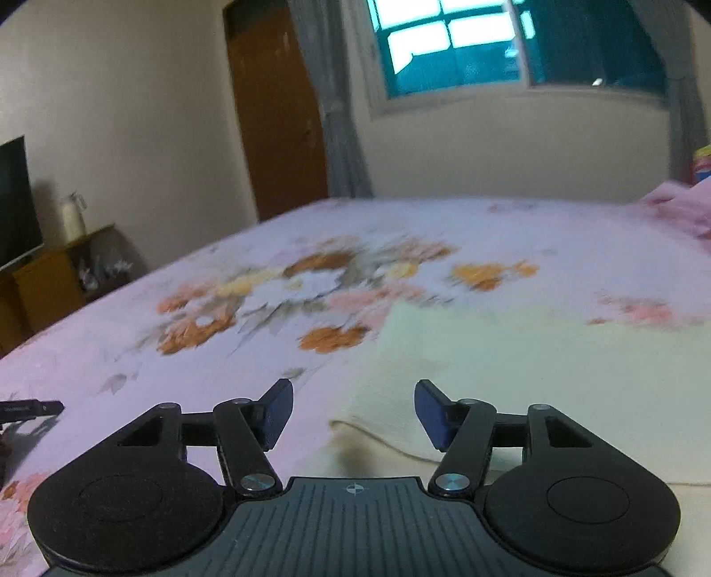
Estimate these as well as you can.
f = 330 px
How far from the camera would you say the pale yellow cloth near [533, 368] is, in metres?

0.211

distance from camera to the pink floral bed sheet near [133, 377], in metres?

0.296

Between pixel [625, 327] and pixel [153, 421], which is further from where the shot was taken?

pixel [625, 327]

distance camera pixel [554, 85]
Use metres.

1.081

Pixel [347, 334] is how far from the camera, in metres?

0.305

what is distance of pixel [416, 473] to the camera
Use metres.

0.157

What depth does the camera see pixel [374, 444] at, in metres?

0.183

